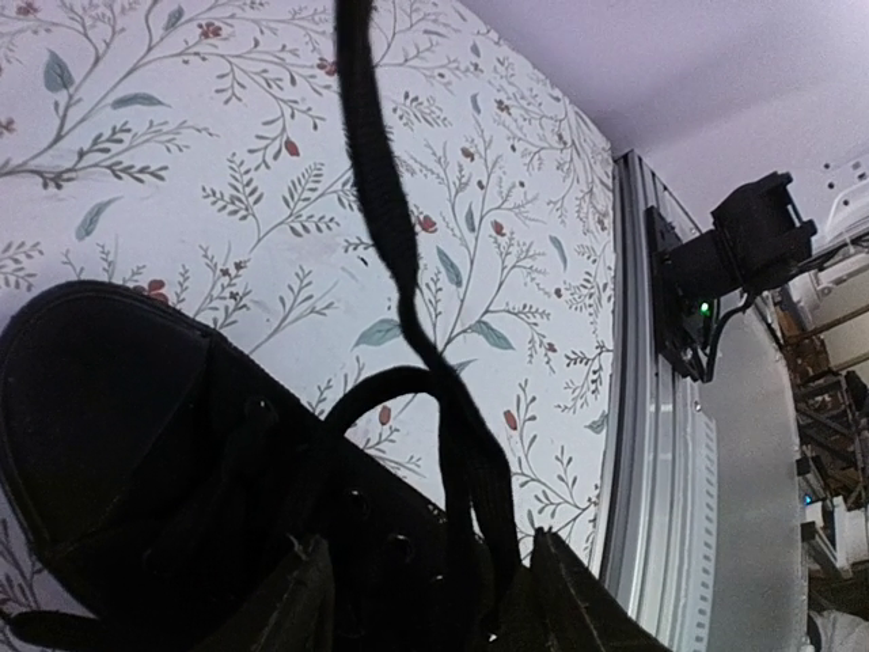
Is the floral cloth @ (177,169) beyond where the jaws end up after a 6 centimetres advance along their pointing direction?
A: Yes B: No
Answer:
A: Yes
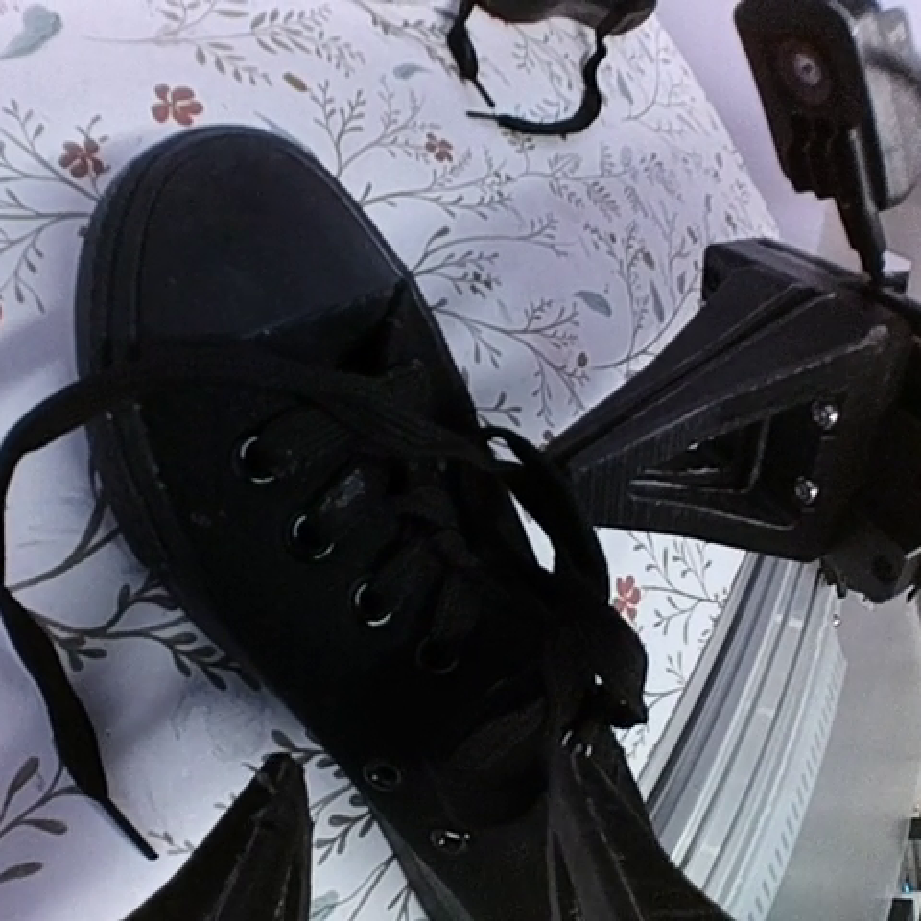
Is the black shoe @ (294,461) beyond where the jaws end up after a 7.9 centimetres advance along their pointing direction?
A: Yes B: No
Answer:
B: No
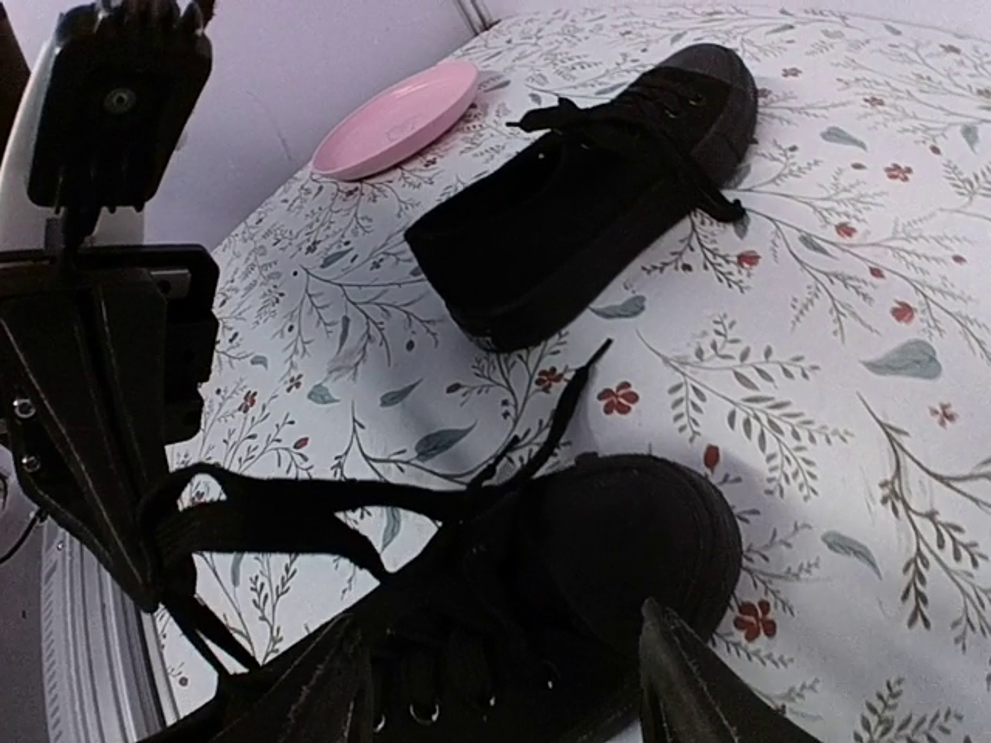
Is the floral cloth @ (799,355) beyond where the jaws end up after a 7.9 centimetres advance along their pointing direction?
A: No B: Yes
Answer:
B: Yes
